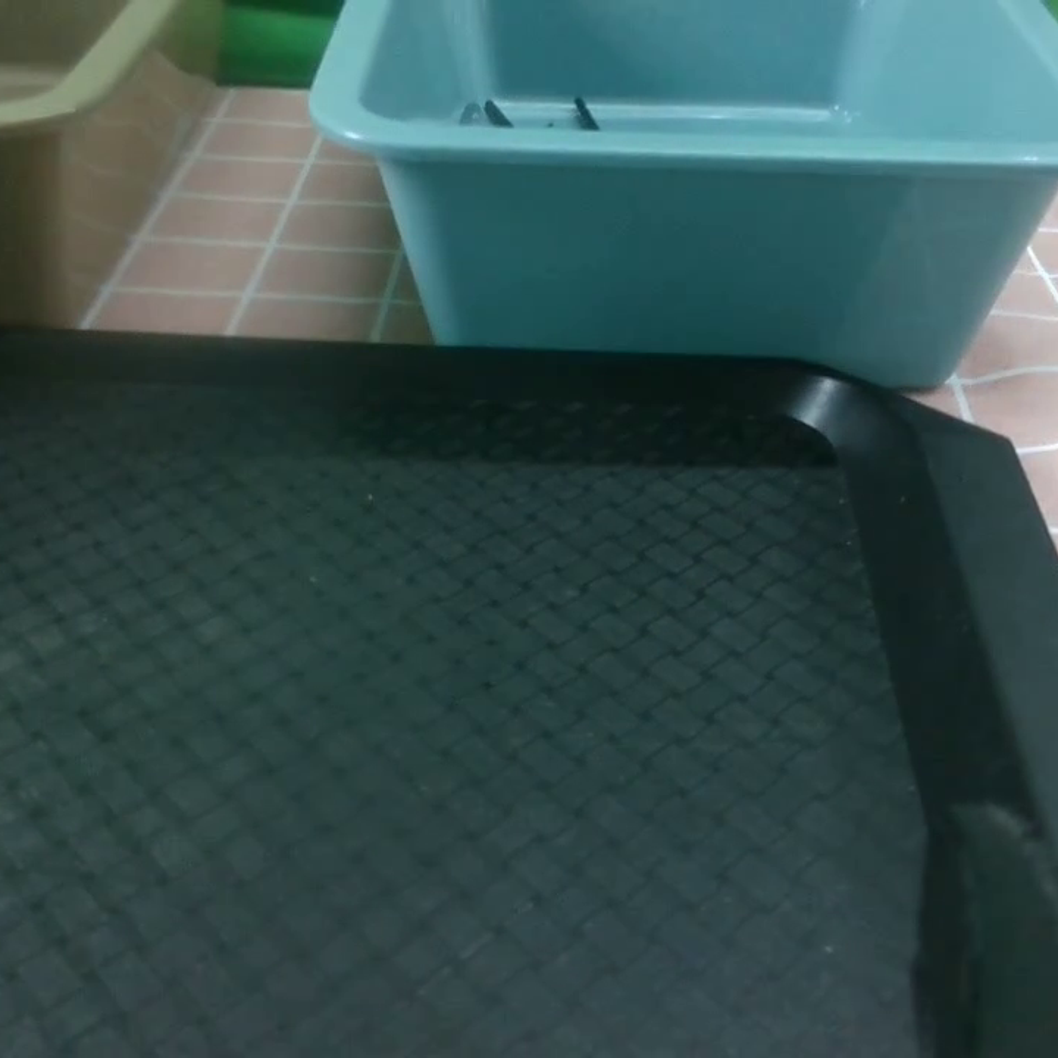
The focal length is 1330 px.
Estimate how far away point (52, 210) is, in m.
0.389
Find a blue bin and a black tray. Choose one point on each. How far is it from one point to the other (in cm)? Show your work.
Blue bin: pixel (791, 207), depth ≈ 36.8 cm
Black tray: pixel (321, 700), depth ≈ 30.6 cm
Gap in the image plane ≈ 17.3 cm
Depth gap = 36.8 − 30.6 = 6.2 cm
Straight-line distance = √(gap in the image plane² + depth gap²) = √(17.3² + 6.2²) = 18.4 cm
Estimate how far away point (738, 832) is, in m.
0.281
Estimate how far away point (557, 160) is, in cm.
35.0
